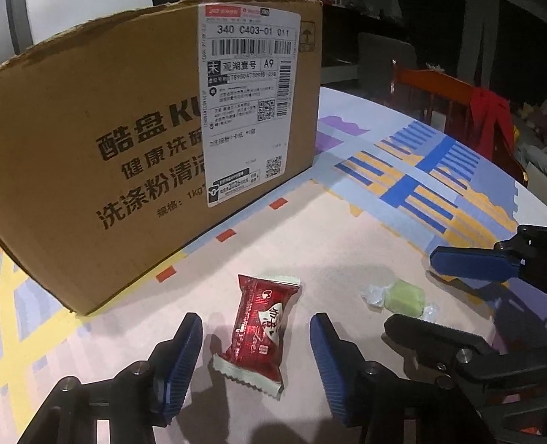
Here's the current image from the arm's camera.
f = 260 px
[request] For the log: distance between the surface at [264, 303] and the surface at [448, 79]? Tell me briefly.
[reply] Straight line: 71 centimeters.
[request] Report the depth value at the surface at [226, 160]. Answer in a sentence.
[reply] The camera is 16 centimeters from the surface at [226, 160].
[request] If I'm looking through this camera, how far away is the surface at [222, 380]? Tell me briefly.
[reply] Around 11 centimeters.
